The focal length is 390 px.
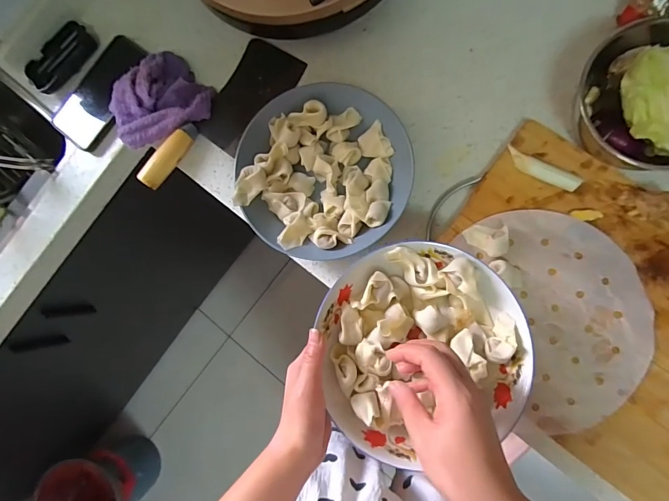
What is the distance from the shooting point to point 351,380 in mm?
373

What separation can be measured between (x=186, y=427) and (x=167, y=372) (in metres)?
0.199

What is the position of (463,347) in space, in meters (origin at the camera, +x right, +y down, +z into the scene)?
(0.127, 0.096, 0.381)

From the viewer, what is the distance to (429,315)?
1.277 feet

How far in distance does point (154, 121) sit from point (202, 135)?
6.2cm

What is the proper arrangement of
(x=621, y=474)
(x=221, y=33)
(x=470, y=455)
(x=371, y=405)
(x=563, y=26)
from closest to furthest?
(x=470, y=455) → (x=371, y=405) → (x=621, y=474) → (x=563, y=26) → (x=221, y=33)

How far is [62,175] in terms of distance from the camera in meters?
0.563

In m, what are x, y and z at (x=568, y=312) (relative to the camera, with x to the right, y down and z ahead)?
(0.270, 0.072, 0.446)

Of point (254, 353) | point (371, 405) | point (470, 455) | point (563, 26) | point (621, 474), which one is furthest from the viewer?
point (254, 353)

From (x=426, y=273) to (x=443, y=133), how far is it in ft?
0.685

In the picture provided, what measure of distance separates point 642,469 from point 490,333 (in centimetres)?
23.6

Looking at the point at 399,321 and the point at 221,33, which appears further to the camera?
the point at 221,33

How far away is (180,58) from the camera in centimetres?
53.4

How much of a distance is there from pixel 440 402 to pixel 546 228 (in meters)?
0.275

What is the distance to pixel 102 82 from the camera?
573mm

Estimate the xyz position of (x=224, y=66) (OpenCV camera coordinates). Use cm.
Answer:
(-15.4, -25.9, 54.3)

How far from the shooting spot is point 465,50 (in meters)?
0.507

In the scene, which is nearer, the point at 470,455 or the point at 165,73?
the point at 470,455

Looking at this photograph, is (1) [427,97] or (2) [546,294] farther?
(1) [427,97]

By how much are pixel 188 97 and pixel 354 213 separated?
28.4 centimetres

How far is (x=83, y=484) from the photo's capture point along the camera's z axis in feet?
3.338

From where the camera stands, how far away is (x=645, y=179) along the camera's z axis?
0.464m

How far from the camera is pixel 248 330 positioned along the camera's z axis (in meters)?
1.300
